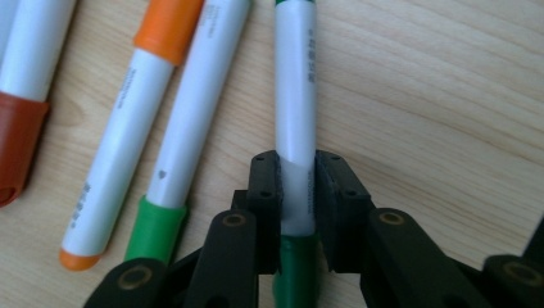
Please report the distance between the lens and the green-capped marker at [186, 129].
0.099 m
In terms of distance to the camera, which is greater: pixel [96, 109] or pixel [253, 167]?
pixel [96, 109]
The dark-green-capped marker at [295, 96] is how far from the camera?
0.096 m
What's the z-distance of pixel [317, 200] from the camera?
0.084 m
